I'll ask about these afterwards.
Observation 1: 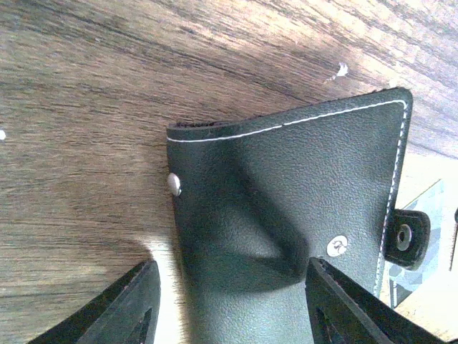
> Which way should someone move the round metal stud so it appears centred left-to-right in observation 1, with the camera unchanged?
left
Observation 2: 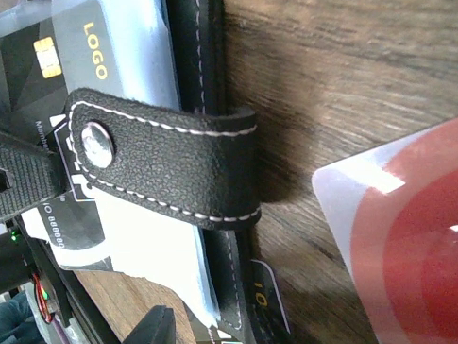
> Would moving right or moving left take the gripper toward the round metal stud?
left
